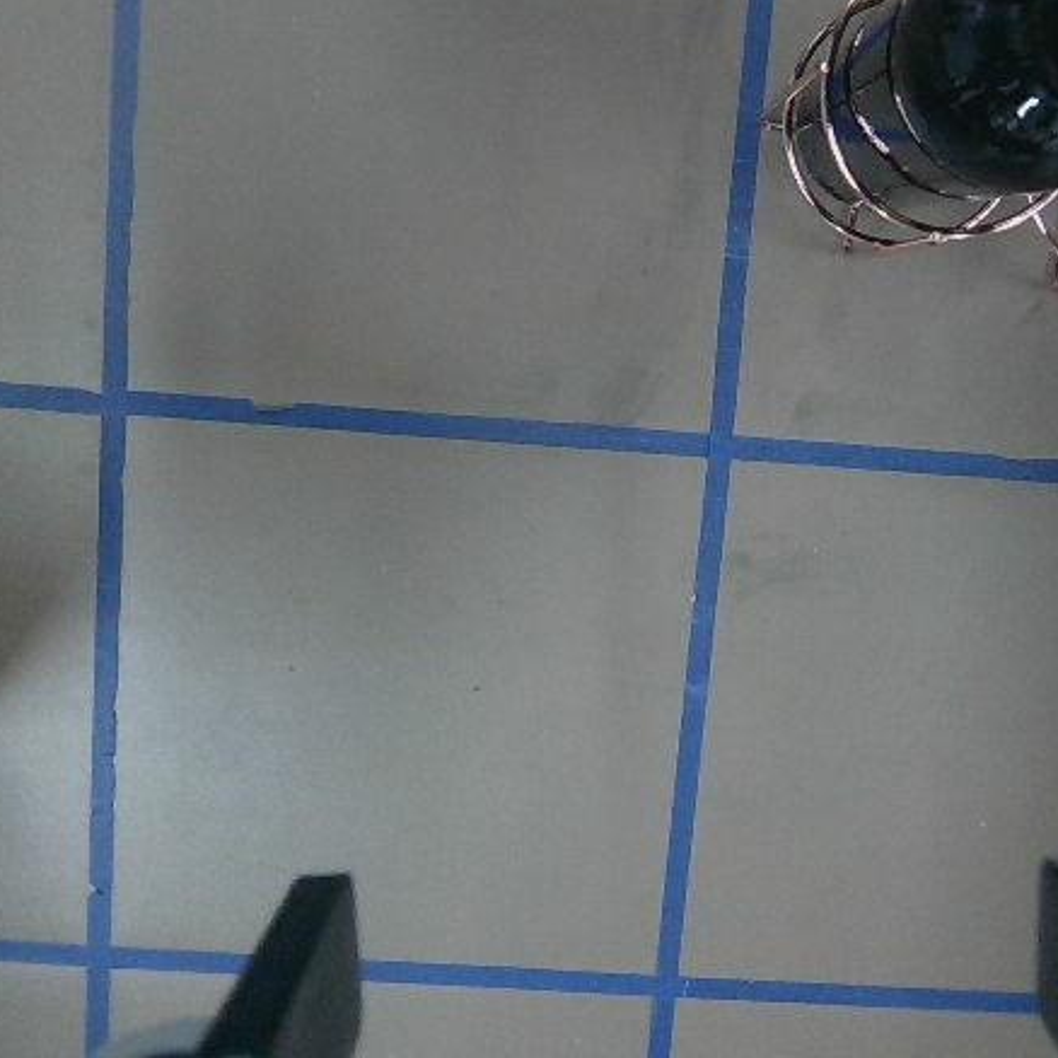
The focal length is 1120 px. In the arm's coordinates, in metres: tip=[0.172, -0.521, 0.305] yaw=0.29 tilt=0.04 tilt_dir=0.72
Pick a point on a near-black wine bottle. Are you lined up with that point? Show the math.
Near-black wine bottle: pixel (1018, 66)
Spot straight below the gripper: (615, 562)
Error right in the picture ~ 0.089 m
Error up in the picture ~ 0.145 m
Picture right, in the arm's axes = (cos(yaw), sin(yaw)) = (cos(0.29), sin(0.29)) = (0.958, 0.286)
Picture up, in the arm's axes = (-sin(yaw), cos(yaw)) = (-0.286, 0.958)
Move = error right * picture right + error up * picture up = 0.089 * (0.958, 0.286) + 0.145 * (-0.286, 0.958) = (0.044, 0.164) m
Target = tip + move = (0.172, -0.521) + (0.044, 0.164) = (0.216, -0.357) m
Distance to move = sqrt(0.044**2 + 0.164**2) = 0.170 m
Lined up (within 0.02 m)? 0.170 >= 0.02, so no
